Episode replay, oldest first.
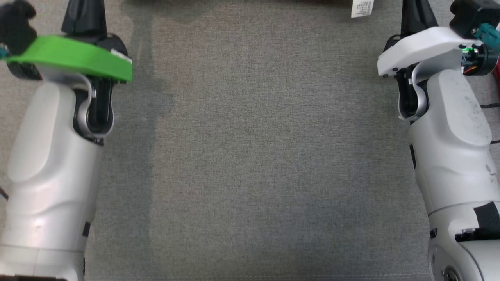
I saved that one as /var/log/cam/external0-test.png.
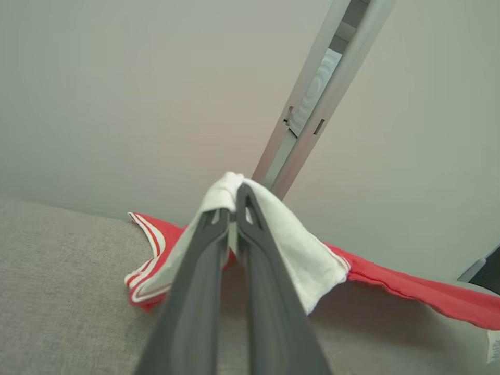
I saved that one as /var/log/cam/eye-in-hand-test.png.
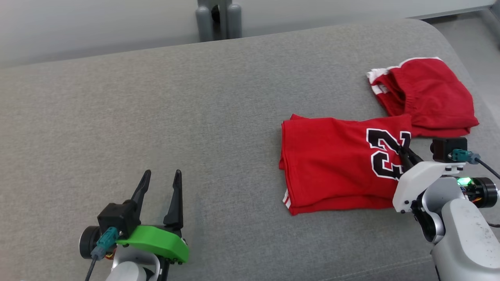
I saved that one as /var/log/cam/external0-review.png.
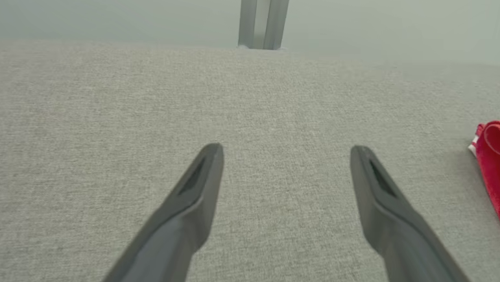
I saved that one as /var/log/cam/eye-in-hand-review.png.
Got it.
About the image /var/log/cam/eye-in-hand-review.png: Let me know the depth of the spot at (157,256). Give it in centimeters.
Around 6.9 cm.
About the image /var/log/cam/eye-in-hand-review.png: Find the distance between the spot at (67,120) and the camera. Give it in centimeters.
Around 24.2 cm.
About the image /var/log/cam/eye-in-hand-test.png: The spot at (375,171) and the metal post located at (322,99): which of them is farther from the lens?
The spot at (375,171).
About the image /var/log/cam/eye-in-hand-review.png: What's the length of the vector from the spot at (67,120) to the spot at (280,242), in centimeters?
Around 17.9 cm.
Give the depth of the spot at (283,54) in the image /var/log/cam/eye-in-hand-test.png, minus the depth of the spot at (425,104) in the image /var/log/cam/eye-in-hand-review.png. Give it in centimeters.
12.9 cm.
